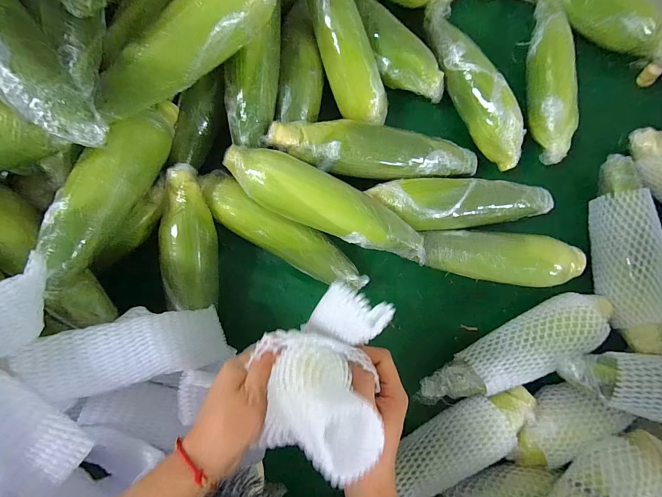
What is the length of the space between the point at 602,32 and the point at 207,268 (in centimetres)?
62.2

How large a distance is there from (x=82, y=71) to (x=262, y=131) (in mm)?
170

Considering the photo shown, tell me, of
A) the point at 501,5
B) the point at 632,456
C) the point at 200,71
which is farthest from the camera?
the point at 501,5

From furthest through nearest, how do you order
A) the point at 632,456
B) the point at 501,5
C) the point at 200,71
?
the point at 501,5, the point at 632,456, the point at 200,71

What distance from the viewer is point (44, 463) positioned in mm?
243

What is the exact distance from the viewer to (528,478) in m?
0.404

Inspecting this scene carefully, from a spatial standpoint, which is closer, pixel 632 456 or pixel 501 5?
pixel 632 456

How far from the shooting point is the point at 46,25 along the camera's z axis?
0.273m

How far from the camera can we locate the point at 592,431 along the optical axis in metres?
0.390

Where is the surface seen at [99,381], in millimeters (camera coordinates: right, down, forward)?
(-203, 117, 284)

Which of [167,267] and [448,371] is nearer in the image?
[167,267]

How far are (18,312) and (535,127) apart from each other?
1.957ft

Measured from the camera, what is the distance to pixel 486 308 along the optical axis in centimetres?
45.6

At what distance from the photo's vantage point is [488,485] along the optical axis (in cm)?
40.3

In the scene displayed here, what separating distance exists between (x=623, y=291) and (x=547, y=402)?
174 millimetres

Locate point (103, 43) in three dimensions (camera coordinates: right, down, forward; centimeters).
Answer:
(-21.6, -19.5, 30.6)

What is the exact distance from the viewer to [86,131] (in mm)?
239

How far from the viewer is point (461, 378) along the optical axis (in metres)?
0.408

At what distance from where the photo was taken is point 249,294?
435 millimetres

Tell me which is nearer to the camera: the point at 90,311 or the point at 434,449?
the point at 90,311

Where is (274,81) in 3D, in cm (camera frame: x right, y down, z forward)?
(-6.7, -19.6, 37.9)

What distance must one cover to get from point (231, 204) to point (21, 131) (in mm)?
186

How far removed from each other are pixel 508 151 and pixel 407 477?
0.428 m
